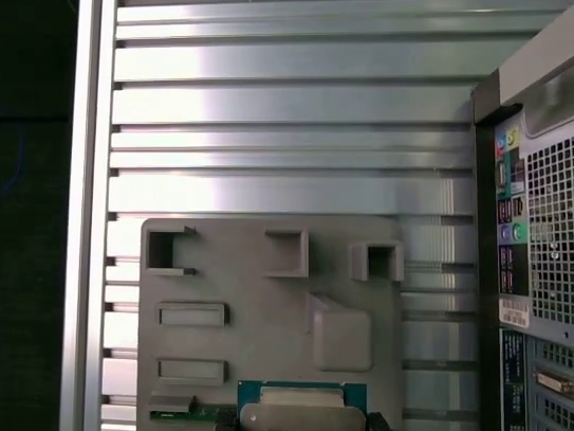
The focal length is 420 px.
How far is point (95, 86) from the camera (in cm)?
38.3
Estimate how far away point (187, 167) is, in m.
0.367
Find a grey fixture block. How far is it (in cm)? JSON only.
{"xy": [372, 259], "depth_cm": 33.6}
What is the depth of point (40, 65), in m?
1.241
